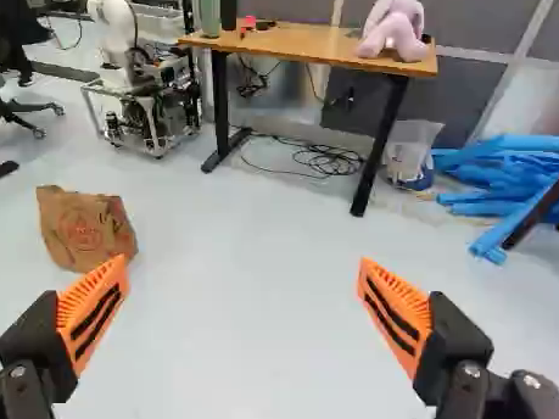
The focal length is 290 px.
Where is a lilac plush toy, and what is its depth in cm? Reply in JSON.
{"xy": [395, 20], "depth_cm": 103.2}
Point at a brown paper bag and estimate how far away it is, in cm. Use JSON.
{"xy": [87, 227], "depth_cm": 112.3}
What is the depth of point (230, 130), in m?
2.115
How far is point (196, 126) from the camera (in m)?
2.021
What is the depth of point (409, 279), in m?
1.171
